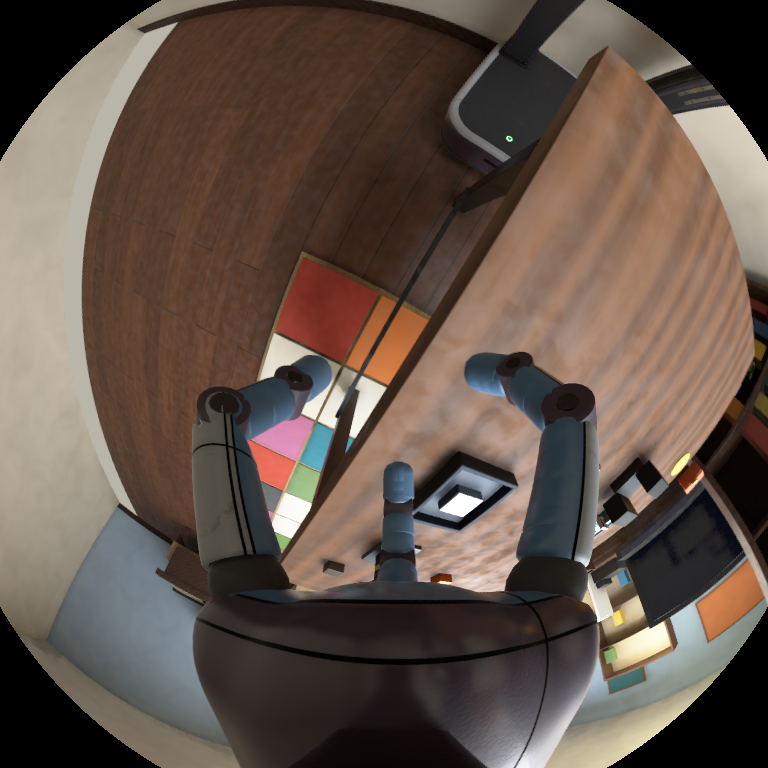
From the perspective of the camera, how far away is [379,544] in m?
0.325

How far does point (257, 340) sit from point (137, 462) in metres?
2.083

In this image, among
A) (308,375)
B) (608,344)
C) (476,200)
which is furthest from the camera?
(476,200)

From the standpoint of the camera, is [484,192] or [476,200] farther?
[476,200]

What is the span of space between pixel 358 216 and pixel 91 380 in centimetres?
244.2

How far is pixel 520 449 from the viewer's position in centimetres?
23.6

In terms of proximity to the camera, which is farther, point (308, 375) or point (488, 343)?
point (488, 343)

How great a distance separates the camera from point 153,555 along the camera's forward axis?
2.210 metres

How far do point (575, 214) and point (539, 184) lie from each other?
0.036 metres

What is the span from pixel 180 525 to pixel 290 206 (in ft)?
11.201

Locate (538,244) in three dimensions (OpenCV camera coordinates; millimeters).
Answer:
(108, -97, 147)

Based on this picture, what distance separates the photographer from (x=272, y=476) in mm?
1463

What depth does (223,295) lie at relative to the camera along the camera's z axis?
970mm

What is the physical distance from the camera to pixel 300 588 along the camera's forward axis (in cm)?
208.1

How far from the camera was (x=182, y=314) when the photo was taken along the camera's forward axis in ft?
3.313

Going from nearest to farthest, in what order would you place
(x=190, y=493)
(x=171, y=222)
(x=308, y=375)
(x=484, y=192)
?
1. (x=308, y=375)
2. (x=484, y=192)
3. (x=171, y=222)
4. (x=190, y=493)

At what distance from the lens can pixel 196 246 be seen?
2.807 ft

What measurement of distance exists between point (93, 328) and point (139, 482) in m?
1.763

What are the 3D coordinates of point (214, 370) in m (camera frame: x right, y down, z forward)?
(-0.847, -0.067, 1.153)

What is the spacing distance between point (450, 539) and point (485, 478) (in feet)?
0.476

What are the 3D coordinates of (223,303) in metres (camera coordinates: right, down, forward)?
(-0.700, -0.351, 0.987)

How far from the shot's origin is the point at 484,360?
10.9cm
